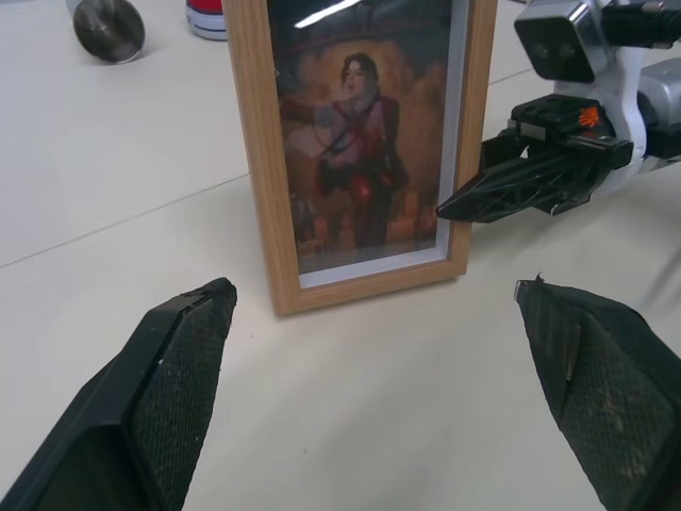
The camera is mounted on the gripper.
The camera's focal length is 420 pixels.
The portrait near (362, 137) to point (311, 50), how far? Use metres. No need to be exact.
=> 0.05 m
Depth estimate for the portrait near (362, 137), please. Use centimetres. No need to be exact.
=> 21 cm
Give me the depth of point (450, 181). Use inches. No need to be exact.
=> 9 in
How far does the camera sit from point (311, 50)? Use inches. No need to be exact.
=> 7 in
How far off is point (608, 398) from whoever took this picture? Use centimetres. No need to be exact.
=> 7 cm
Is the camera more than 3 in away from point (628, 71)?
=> yes
